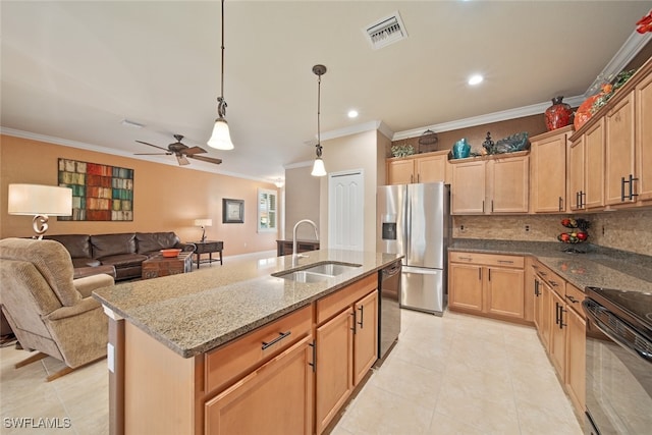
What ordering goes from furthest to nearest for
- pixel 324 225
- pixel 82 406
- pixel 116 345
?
pixel 324 225
pixel 82 406
pixel 116 345

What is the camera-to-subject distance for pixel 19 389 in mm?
1735

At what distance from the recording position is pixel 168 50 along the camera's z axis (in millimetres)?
2141

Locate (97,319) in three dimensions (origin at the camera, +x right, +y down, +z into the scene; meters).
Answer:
(-1.90, 0.85, 1.98)

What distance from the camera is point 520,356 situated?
224 centimetres

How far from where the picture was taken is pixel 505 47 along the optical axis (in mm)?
2088

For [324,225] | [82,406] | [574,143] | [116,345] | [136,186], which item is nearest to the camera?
[116,345]

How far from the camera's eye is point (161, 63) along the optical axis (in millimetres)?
2330

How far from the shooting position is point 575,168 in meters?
2.45

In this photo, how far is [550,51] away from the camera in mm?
2131

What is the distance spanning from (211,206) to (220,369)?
6.92 metres

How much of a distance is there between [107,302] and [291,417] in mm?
1000

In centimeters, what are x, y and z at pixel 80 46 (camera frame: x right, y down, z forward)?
(-216, -151, 209)

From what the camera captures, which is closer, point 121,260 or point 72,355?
point 72,355

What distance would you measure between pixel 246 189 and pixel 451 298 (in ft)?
22.2

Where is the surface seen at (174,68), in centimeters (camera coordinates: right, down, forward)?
(-154, -151, 241)

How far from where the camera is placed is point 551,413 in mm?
1588

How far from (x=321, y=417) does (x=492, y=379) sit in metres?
1.51

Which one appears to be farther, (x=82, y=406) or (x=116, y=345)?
(x=82, y=406)

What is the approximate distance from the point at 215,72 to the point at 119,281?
4347mm

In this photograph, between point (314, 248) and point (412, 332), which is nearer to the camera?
point (412, 332)

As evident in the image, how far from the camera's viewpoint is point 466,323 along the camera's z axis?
294cm

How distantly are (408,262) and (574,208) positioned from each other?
181cm
